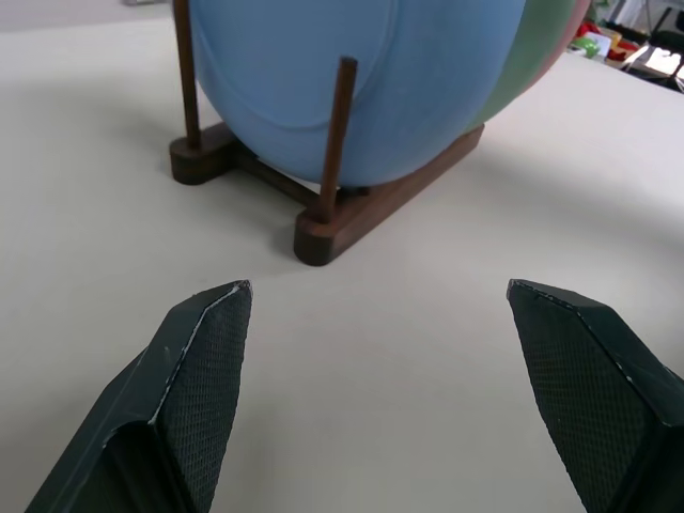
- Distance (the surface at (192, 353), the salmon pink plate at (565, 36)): 22.1cm
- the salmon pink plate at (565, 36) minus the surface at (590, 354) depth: 12.9cm
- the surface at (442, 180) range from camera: 29.4cm
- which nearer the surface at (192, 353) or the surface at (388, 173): The surface at (192, 353)
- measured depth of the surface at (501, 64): 16.3cm
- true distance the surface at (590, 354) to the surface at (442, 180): 23.6cm
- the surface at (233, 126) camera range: 22.5cm
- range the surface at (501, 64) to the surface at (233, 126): 13.5cm
